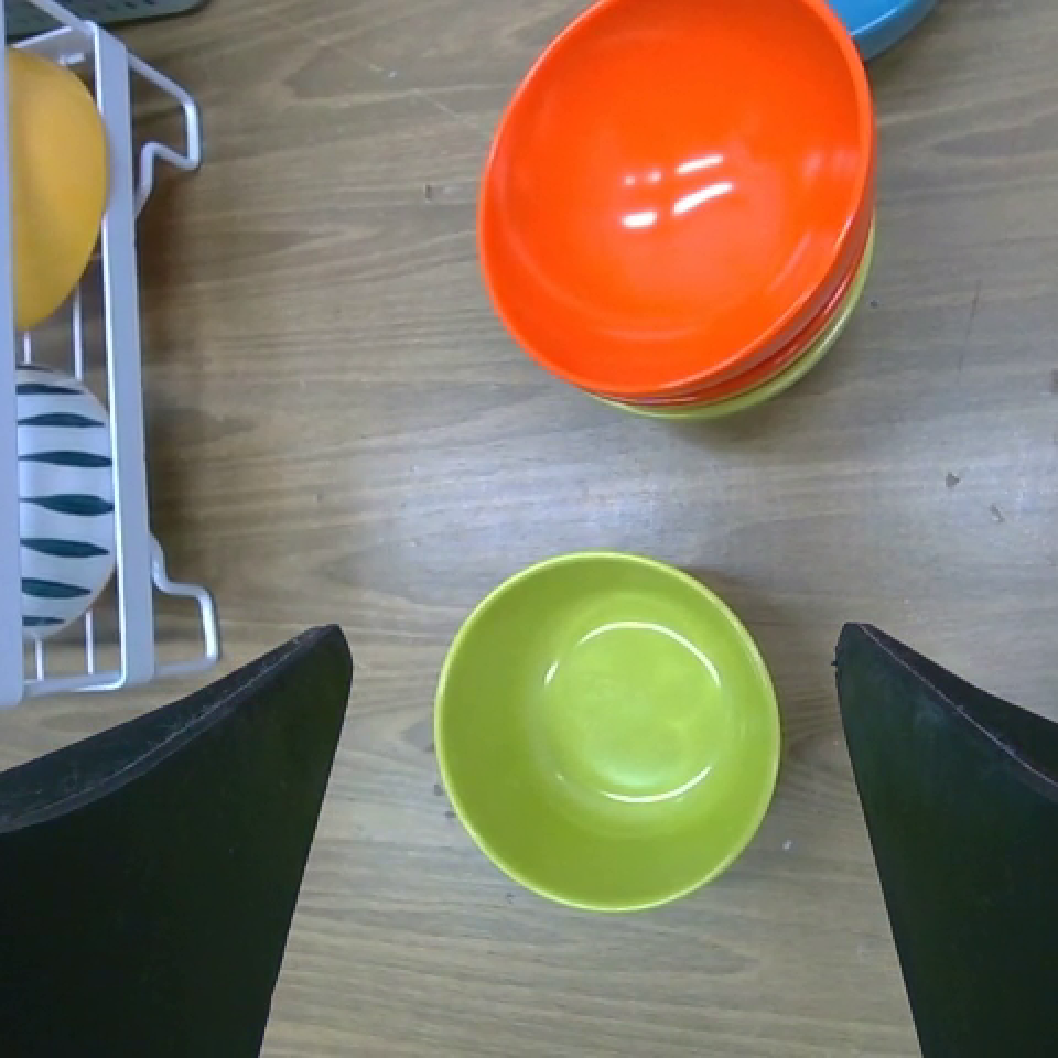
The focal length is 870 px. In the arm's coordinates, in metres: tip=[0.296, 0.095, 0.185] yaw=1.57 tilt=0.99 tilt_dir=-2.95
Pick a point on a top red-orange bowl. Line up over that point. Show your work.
Top red-orange bowl: pixel (677, 186)
Spot straight below the gripper: (721, 631)
Offset right in the image ≈ -0.002 m
Offset up in the image ≈ 0.126 m
Image right, in the arm's axes = (cos(yaw), sin(yaw)) = (cos(1.57), sin(1.57)) = (0.001, 1.000)
Image up, in the arm's axes = (-sin(yaw), cos(yaw)) = (-1.000, 0.001)
Move = offset right × image right + offset up × image up = -0.002 × (0.001, 1.000) + 0.126 × (-1.000, 0.001) = (-0.126, -0.002) m
Goal = tip + move = (0.296, 0.095) + (-0.126, -0.002) = (0.170, 0.093) m
Distance to move = √((-0.126)² + (-0.002)²) = 0.126 m
Lined up to begin with (within 0.02 m)? 0.126 ≥ 0.02, so no
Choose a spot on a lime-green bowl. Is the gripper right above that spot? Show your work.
Lime-green bowl: pixel (609, 710)
Spot straight below the gripper: (721, 631)
Offset right in the image ≈ -0.048 m
Offset up in the image ≈ -0.029 m
Image right, in the arm's axes = (cos(yaw), sin(yaw)) = (cos(1.57), sin(1.57)) = (0.001, 1.000)
Image up, in the arm's axes = (-sin(yaw), cos(yaw)) = (-1.000, 0.001)
Move = offset right × image right + offset up × image up = -0.048 × (0.001, 1.000) + (-0.029) × (-1.000, 0.001) = (0.029, -0.048) m
Goal = tip + move = (0.296, 0.095) + (0.029, -0.048) = (0.325, 0.047) m
Distance to move = √(0.029² + (-0.048)²) = 0.056 m
Lined up (within 0.02 m)? 0.056 ≥ 0.02, so no
